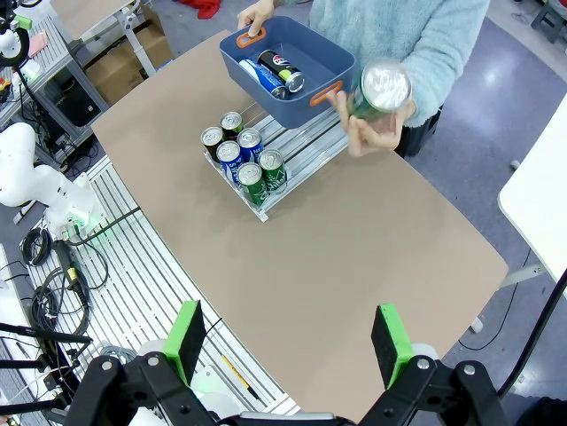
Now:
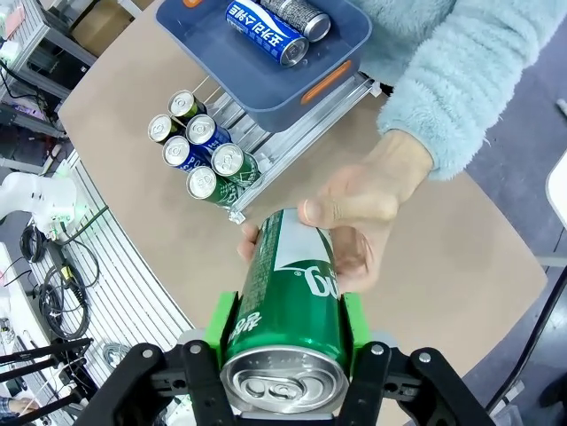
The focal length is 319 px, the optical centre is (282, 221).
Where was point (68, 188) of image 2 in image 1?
[87, 196]
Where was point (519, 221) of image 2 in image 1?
hidden
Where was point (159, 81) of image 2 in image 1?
[197, 111]
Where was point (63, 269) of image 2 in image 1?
[70, 270]
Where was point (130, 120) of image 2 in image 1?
[168, 138]
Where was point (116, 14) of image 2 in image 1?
[129, 63]
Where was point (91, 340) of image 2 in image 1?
[89, 342]
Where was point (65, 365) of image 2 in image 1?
[52, 369]
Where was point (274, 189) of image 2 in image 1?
[292, 196]
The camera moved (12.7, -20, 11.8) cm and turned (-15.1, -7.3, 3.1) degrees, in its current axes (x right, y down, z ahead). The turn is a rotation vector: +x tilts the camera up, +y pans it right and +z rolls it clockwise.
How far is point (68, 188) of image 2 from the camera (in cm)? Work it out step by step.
Same point in image 1: (87, 196)
Lens distortion: too large to triangulate
Depth ≈ 83.4 cm
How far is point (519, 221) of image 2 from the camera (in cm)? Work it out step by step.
Same point in image 1: hidden, so can't triangulate
Depth ≈ 126.7 cm
